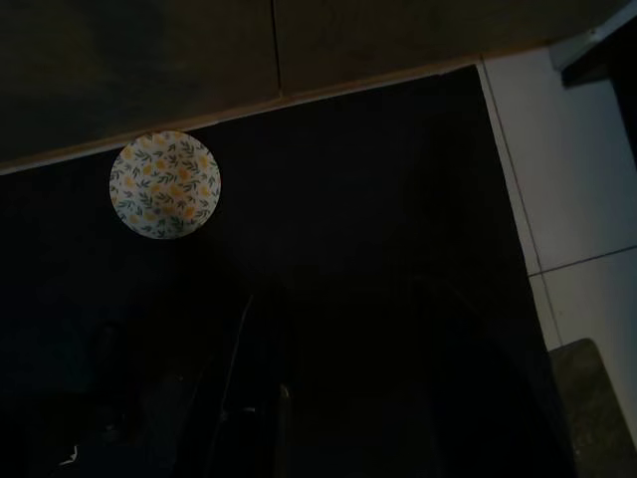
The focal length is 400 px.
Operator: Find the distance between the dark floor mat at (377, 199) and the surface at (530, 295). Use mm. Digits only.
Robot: 323
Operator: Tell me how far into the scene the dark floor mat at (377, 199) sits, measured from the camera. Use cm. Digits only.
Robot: 71
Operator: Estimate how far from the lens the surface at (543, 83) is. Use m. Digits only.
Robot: 0.76
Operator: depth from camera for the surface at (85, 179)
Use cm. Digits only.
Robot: 70
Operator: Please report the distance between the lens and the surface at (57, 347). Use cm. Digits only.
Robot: 68
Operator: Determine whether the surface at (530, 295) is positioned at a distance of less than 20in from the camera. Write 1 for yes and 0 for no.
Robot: 0
